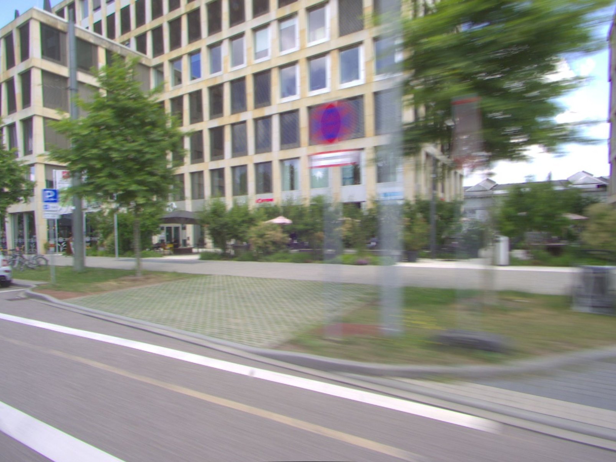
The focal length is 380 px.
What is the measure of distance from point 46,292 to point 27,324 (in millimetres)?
4528

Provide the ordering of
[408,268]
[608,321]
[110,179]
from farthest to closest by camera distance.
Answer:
[408,268] > [110,179] > [608,321]

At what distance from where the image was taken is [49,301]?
9627 mm

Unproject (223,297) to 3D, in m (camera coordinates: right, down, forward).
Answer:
(-2.12, 1.59, 9.39)

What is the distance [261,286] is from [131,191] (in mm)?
6133

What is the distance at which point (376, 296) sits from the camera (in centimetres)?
908

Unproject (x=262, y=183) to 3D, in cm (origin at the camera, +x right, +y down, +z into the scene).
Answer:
(-400, -399, 3304)

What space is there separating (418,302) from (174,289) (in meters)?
6.81

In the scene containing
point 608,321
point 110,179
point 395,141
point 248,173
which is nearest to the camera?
point 395,141

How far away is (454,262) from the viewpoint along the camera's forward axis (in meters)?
17.6

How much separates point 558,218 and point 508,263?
8.58 ft

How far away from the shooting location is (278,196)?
1245 inches

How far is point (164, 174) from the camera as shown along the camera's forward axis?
1541 centimetres

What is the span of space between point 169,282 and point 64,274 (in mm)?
7117

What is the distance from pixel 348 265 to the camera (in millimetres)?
16187

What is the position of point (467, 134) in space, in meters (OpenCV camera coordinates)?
(1.88, -1.09, 4.49)

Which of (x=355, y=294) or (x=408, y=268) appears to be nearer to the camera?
(x=355, y=294)

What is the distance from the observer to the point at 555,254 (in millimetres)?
17072

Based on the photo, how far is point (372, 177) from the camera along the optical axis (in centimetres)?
2713

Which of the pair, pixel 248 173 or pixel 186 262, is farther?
pixel 248 173

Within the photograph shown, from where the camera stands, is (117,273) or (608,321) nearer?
(608,321)

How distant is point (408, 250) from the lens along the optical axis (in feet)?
59.1

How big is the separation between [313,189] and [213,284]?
63.6 feet
